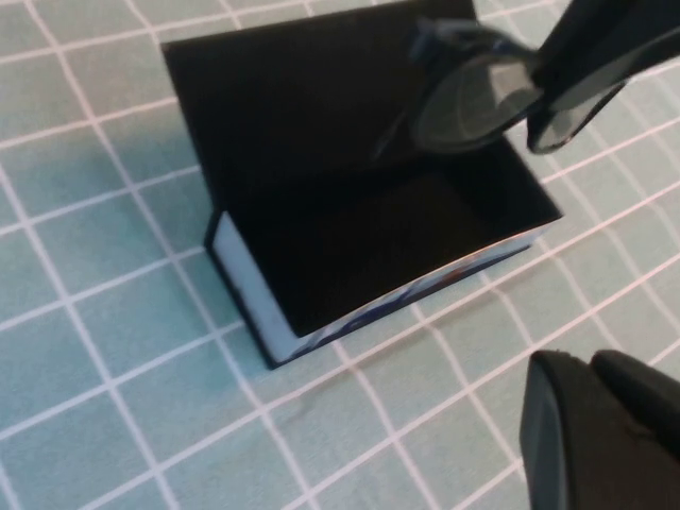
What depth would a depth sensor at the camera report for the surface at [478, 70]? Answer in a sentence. It's roughly 197 millimetres from the lens.
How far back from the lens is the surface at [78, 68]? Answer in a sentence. It's roughly 318 millimetres from the lens.
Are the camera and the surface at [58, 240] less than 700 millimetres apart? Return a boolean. True
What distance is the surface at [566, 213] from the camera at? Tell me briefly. Somewhere near 371 millimetres.
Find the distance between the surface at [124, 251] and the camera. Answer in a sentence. I'd say 286 millimetres.
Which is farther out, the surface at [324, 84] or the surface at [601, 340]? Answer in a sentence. My answer is the surface at [601, 340].
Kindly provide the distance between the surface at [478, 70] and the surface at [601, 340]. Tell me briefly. Approximately 199 millimetres.
